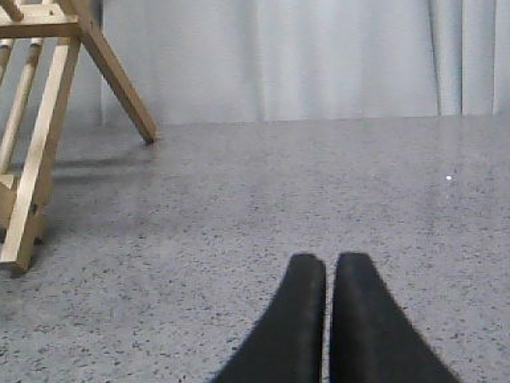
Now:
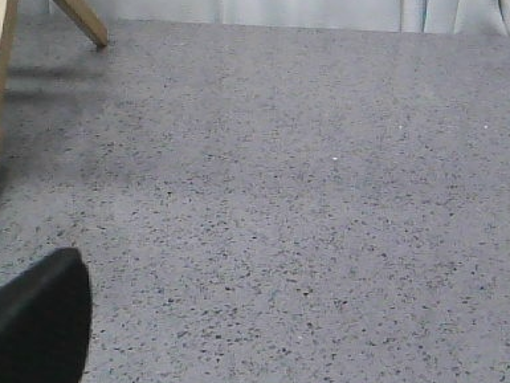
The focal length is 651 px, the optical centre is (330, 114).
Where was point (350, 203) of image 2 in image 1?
[402, 233]
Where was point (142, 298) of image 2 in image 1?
[189, 314]
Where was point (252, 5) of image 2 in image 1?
[293, 102]
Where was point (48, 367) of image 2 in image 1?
on the gripper
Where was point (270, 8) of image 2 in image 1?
[310, 103]
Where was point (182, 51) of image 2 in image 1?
[226, 140]
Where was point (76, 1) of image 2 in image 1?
[127, 86]
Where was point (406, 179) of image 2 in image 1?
[459, 214]
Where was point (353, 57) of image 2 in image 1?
[394, 134]
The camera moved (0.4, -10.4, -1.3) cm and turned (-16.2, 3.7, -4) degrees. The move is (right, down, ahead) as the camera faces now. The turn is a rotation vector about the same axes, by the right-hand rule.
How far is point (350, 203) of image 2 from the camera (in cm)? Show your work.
Match in image 1: (402, 233)
Lens distortion: small
Corrected for the turn = (402, 233) rotated by (16.2, -3.7, 4) degrees = (357, 51)
Disparity in y = 51 - 203 = -152 px
Pixels from centre = 51 - 114 = -63 px
Depth = (focal length * move down - pixels from centre * move ahead) / disparity = (651 * (-10.4) - (-63) * (-1.3)) / (-152) = (-6770.4 - 81.9) / (-152) = -6852.3 / (-152) = 45.1 cm
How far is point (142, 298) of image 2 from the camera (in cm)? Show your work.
Match in image 1: (189, 314)
Lens distortion: small
Corrected for the turn = (189, 314) rotated by (16.2, -3.7, 4) degrees = (144, 114)
Disparity in y = 114 - 298 = -184 px
Pixels from centre = 114 - 114 = 0 px
Depth = (focal length * move down - pixels from centre * move ahead) / disparity = (651 * (-10.4) - 0 * (-1.3)) / (-184) = (-6770.4 - 0) / (-184) = -6770.4 / (-184) = 36.8 cm
